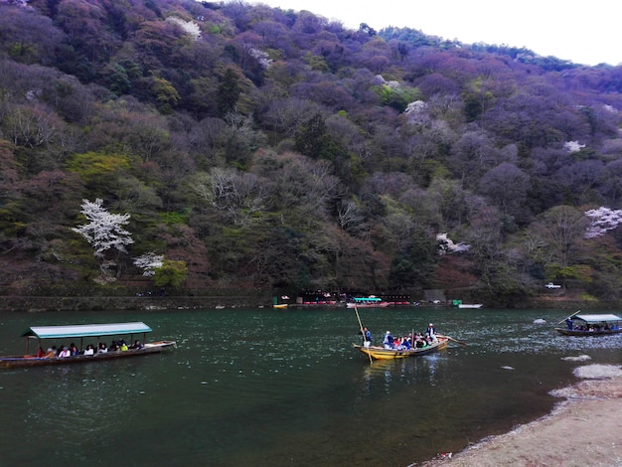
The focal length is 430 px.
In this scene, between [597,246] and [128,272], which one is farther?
[597,246]

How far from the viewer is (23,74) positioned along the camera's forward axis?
63188mm

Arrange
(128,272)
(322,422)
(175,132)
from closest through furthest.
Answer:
(322,422) → (128,272) → (175,132)

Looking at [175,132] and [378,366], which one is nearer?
[378,366]

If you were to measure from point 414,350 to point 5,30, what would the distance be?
273 feet

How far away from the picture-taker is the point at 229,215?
5800cm

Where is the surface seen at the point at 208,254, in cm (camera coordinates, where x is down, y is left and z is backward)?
(271, 1303, -5444)

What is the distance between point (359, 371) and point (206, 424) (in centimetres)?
1036

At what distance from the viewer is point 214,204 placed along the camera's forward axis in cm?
5806

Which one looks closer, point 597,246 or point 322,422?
point 322,422

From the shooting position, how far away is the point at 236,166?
6994cm

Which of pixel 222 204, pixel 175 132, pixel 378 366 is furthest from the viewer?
pixel 175 132

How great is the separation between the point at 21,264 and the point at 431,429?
43384 mm

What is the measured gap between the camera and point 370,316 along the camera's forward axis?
47.2m

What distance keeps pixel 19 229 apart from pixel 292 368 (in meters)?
36.5

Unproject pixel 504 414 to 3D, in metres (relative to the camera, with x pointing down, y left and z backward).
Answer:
(6.97, -7.42, -16.50)

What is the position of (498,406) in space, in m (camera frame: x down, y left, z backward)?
(7.04, -7.60, -17.44)

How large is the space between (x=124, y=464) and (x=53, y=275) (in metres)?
38.2

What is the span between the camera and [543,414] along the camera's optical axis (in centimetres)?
1659

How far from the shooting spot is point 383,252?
66000 millimetres

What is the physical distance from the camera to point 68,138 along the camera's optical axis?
54.7 m

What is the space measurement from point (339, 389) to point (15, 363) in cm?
1582

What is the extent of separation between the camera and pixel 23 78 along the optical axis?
62.6 metres
